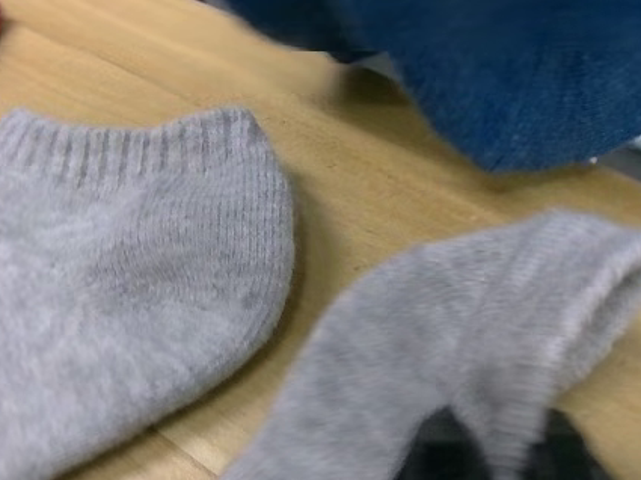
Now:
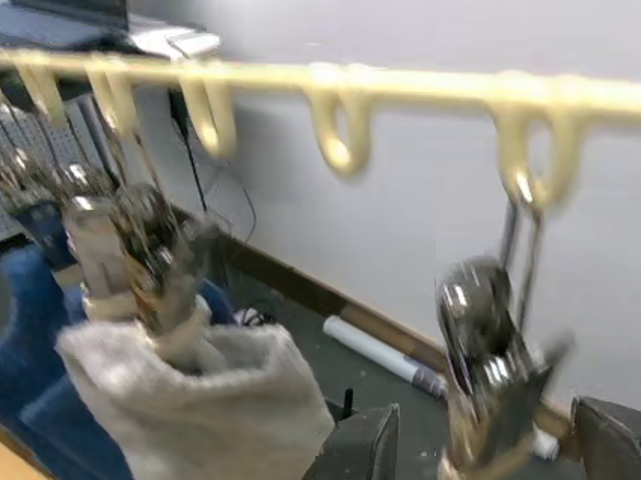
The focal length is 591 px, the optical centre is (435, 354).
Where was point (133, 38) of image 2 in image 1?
out of view
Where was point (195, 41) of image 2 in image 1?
out of view
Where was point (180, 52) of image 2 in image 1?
out of view
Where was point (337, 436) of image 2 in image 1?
on the gripper
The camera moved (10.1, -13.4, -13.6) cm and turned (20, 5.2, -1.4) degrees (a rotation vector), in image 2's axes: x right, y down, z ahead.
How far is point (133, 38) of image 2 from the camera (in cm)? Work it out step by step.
Same point in image 1: out of view, so can't triangulate
Depth ≈ 103.7 cm
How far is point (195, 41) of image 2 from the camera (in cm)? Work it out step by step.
Same point in image 1: out of view, so can't triangulate
Depth ≈ 103.8 cm
